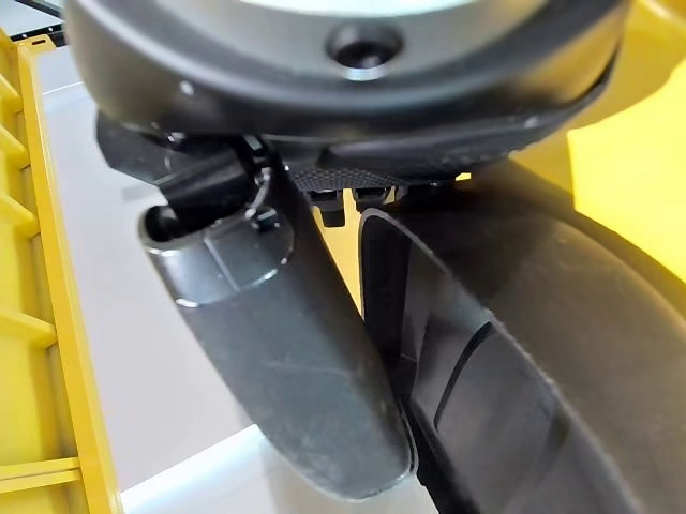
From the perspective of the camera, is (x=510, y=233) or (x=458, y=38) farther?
(x=510, y=233)

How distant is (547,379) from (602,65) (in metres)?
0.06

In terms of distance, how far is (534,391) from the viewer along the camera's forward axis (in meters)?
0.08

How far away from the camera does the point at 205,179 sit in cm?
6.2

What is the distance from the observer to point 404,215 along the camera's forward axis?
98 mm

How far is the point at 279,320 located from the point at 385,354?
0.06 metres

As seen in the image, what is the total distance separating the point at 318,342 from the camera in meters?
0.07

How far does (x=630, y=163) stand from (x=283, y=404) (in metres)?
0.11

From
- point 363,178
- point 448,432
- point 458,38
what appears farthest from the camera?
point 448,432

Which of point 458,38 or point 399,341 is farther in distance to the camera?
point 399,341

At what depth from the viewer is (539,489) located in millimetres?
85

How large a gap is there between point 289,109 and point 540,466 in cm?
10.3

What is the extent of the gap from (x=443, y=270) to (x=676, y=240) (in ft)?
0.21

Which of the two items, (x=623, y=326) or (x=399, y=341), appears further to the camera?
(x=399, y=341)

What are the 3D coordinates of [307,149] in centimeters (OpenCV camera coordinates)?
(-0.6, -2.2, 6.1)

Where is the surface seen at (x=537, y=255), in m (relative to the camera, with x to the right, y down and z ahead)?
(0.053, -0.003, 0.088)

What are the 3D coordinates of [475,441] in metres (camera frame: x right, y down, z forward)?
(0.043, 0.056, 0.103)

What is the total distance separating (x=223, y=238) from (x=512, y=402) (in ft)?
0.29

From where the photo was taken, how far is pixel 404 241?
105mm

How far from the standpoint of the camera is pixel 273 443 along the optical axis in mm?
81

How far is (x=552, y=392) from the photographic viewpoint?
70mm

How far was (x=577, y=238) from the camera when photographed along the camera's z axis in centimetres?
9.1

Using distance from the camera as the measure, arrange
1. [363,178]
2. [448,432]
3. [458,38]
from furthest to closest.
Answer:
[448,432] → [363,178] → [458,38]
